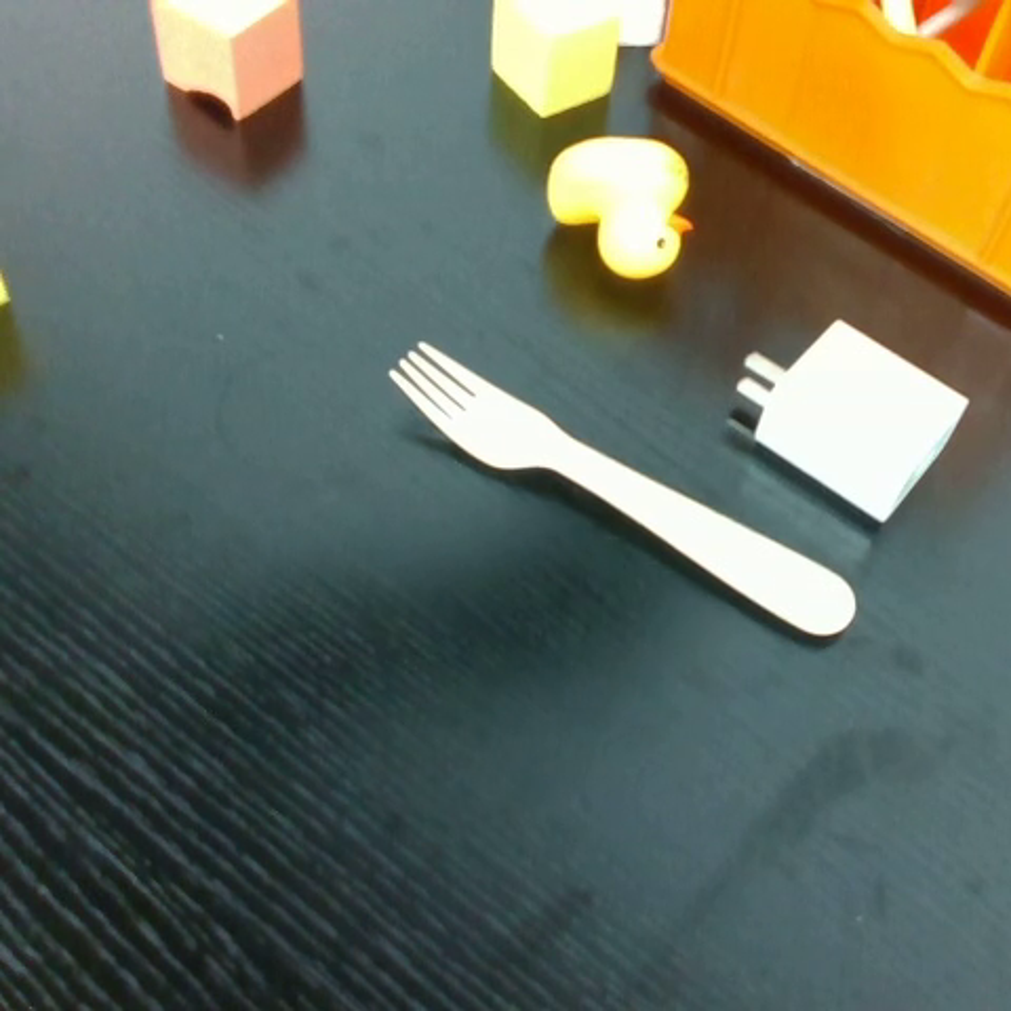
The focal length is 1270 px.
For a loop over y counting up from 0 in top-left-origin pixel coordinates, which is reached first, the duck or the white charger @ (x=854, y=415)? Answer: The duck
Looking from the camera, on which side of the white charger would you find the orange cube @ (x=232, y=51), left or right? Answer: Left
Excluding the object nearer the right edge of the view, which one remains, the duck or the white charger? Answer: The duck
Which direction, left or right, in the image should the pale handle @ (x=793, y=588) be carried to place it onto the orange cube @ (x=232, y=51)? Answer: Left
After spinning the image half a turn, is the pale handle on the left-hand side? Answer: Yes
